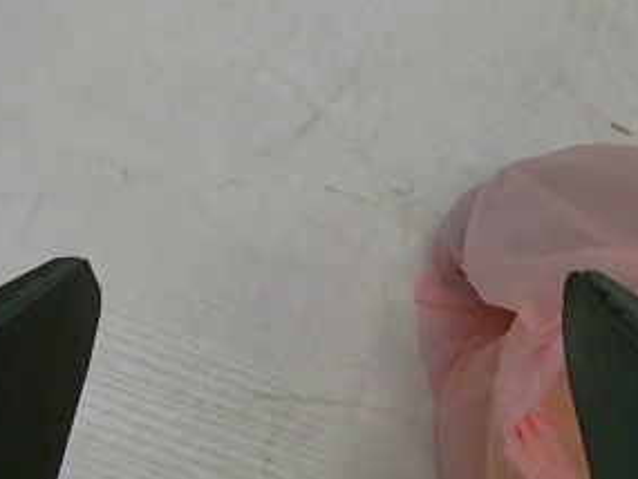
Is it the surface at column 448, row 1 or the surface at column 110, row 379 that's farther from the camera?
I'd go with the surface at column 448, row 1.
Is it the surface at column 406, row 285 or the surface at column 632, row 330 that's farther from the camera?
I'd go with the surface at column 406, row 285.
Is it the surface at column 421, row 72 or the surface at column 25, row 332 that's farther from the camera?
I'd go with the surface at column 421, row 72.
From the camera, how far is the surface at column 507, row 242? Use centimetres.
30.5 centimetres.
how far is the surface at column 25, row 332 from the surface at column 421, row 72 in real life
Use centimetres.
Approximately 30.2 centimetres.
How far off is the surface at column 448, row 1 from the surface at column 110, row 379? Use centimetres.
About 23.2 centimetres.
